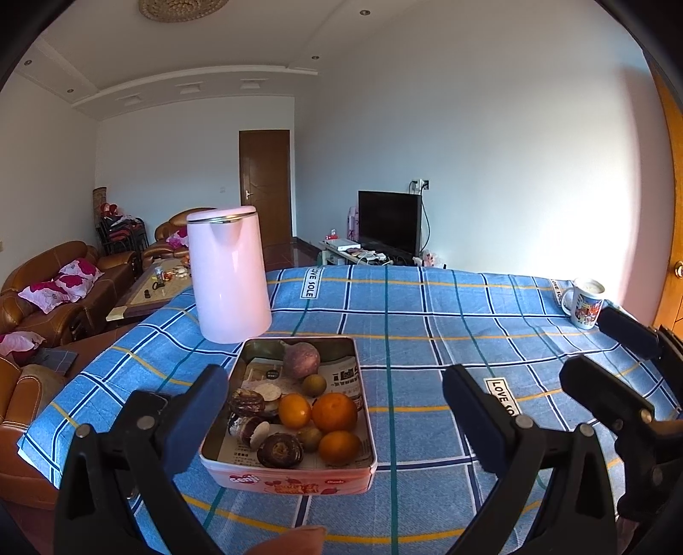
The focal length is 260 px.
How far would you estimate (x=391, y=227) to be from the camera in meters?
1.944

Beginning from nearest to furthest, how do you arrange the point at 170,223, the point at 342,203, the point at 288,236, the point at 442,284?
1. the point at 442,284
2. the point at 342,203
3. the point at 170,223
4. the point at 288,236

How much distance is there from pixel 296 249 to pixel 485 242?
332.9cm

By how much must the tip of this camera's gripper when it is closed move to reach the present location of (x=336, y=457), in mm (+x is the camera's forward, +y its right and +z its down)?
(71, 2, 115)

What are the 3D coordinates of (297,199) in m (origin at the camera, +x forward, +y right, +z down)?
(4.332, -0.643, -1.613)

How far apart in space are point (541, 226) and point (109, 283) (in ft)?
11.131

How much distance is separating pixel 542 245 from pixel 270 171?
4168mm

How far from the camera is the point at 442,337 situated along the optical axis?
0.418 meters

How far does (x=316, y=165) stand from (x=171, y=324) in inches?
137.23

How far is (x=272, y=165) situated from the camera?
13.258 feet

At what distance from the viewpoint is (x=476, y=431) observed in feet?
0.240

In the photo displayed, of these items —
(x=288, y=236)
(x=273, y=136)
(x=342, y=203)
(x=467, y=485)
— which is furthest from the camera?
(x=288, y=236)

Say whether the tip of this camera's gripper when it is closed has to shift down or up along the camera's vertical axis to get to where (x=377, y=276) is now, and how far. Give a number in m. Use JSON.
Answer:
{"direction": "up", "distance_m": 0.069}

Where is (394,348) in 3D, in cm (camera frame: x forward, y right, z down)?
(39.5, 9.4, 8.8)

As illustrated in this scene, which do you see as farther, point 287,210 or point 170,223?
point 287,210

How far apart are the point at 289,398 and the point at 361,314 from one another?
26.5 cm

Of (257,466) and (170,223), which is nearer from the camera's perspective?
(257,466)

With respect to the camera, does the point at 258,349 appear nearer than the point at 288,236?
Yes

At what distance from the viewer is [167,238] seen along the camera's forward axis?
309.7cm

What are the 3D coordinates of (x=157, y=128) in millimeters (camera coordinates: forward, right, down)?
(2841, -2836, -2626)

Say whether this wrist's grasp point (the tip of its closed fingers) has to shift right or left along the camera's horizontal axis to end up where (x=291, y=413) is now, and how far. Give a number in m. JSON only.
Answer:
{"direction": "left", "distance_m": 0.044}

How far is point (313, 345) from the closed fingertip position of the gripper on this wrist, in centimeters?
22.7

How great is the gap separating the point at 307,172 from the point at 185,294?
12.080 feet

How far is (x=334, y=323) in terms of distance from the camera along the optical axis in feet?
1.549

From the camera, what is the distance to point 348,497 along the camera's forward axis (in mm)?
180

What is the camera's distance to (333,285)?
0.548 metres

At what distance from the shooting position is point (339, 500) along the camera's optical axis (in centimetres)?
17.6
